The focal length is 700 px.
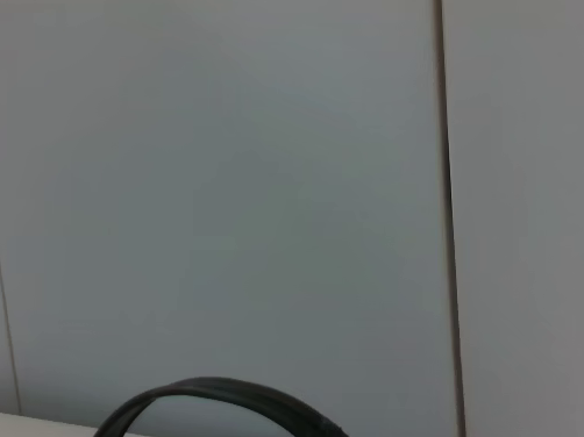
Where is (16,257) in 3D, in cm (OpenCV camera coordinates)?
(-23.4, 3.3, 59.6)

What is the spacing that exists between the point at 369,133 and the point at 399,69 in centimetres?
4.3

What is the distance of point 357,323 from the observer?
0.47 meters

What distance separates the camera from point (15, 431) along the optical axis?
56.5 centimetres

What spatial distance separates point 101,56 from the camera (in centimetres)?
52.5

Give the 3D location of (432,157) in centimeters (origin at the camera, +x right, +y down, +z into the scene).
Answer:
(8.5, -3.7, 42.9)

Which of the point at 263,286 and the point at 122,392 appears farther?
the point at 122,392

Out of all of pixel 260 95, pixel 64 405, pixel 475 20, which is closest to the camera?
pixel 475 20

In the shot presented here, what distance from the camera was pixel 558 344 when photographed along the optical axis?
41.5 centimetres

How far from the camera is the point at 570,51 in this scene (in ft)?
1.25

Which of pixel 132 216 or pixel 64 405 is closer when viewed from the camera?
pixel 132 216

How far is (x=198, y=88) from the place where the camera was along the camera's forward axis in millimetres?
494

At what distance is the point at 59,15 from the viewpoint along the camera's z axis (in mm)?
535

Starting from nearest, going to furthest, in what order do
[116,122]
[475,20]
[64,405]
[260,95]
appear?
[475,20] → [260,95] → [116,122] → [64,405]

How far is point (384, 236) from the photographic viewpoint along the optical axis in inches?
17.82

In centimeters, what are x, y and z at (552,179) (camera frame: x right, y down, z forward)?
(14.5, -2.2, 39.9)

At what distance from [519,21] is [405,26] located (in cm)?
6.5

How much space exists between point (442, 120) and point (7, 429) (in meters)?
0.42

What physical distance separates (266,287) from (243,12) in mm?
189

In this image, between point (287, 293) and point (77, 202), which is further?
point (77, 202)

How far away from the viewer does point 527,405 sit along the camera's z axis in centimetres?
43.0

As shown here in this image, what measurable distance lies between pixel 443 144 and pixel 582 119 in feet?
0.25

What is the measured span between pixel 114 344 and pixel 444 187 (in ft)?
0.99
